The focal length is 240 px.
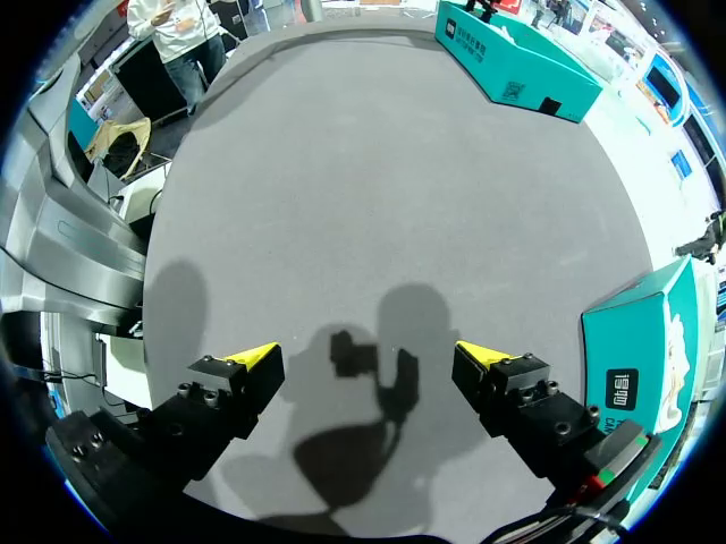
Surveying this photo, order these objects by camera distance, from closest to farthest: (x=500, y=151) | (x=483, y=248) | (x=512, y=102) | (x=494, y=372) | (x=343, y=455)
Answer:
(x=494, y=372), (x=343, y=455), (x=483, y=248), (x=500, y=151), (x=512, y=102)

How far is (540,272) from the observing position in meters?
0.244

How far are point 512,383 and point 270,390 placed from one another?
0.328 ft

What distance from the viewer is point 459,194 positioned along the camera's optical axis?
0.277 meters

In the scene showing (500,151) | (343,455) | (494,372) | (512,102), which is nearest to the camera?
(494,372)

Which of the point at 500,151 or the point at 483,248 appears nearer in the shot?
the point at 483,248

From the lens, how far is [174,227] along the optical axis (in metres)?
0.271

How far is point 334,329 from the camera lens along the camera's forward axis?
0.232m

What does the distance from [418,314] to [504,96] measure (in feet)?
1.403

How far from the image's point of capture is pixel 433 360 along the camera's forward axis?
220mm

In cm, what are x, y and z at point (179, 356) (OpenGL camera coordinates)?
(-23.8, -12.1, -21.7)

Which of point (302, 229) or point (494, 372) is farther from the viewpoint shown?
point (302, 229)

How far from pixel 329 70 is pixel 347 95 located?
0.119m

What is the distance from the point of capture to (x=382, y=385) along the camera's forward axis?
0.701 ft

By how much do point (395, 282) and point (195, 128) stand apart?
0.486 meters

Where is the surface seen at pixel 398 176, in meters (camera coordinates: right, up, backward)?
(0.038, 0.105, -0.285)

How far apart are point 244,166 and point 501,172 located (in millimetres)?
371

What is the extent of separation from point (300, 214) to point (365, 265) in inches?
3.91

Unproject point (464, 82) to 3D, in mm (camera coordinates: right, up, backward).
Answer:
(197, 367, -363)

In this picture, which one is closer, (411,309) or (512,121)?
(411,309)

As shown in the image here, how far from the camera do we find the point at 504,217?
0.267 meters

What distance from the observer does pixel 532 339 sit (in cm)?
22.0

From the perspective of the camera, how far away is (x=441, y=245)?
257 millimetres
